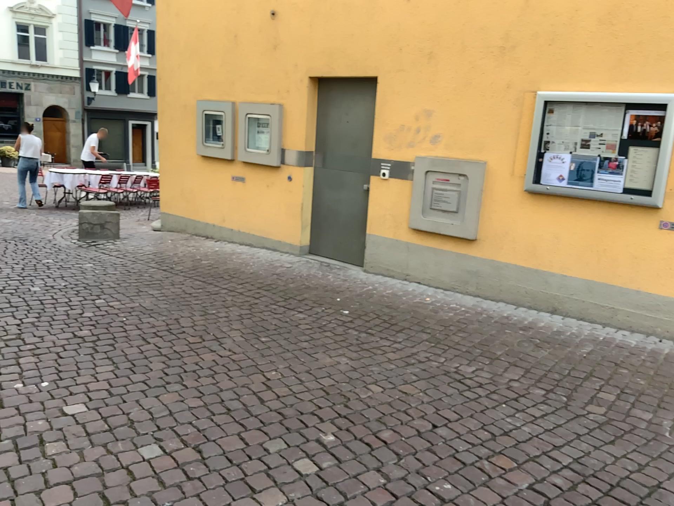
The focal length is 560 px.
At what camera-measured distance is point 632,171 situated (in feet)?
13.9

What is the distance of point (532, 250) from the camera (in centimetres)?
489

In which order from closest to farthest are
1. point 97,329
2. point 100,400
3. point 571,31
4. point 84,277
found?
1. point 100,400
2. point 97,329
3. point 571,31
4. point 84,277

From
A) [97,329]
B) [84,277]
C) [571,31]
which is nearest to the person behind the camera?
[97,329]

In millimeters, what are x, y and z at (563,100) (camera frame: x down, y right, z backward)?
(-1216, 1844, -4461)

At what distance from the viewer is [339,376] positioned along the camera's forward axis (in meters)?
3.21

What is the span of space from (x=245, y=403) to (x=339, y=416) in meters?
0.48

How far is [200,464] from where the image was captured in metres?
2.30

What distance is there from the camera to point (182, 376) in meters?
3.07

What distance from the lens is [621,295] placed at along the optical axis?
4449mm

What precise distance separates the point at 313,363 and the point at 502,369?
118cm

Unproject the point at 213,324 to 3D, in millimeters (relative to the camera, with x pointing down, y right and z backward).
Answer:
(499, -833, -3955)

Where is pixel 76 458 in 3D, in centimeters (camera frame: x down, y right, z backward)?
(83, -103, -227)

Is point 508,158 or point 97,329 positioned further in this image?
point 508,158

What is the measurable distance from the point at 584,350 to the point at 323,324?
1.81 metres

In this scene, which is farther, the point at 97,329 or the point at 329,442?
the point at 97,329

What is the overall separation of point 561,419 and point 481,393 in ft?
1.40

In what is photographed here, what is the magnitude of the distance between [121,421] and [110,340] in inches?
42.1

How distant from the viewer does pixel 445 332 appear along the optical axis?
409cm

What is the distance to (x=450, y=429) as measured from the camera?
2.71 m

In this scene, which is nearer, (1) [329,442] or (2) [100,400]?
(1) [329,442]

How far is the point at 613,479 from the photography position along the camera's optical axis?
2.39 m

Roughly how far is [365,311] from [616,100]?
247 cm
